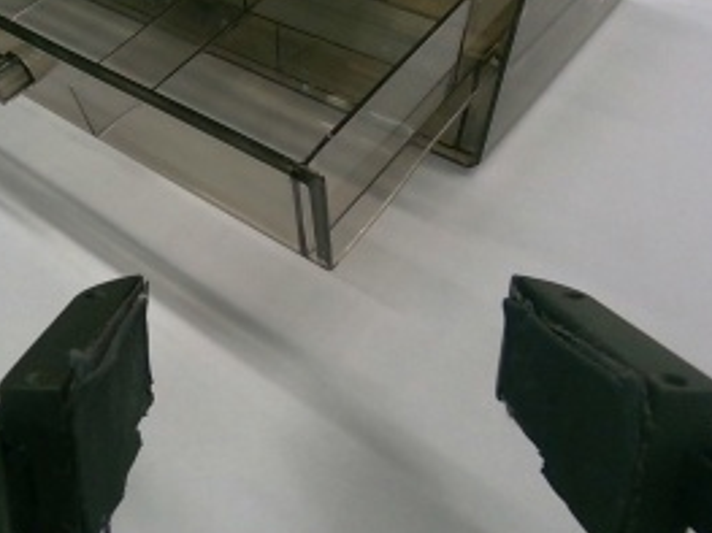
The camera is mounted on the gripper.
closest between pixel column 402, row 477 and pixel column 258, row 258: Pixel column 402, row 477.
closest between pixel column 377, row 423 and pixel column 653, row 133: Pixel column 377, row 423.
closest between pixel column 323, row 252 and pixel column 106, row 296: Pixel column 106, row 296.
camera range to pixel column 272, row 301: 0.16 m.
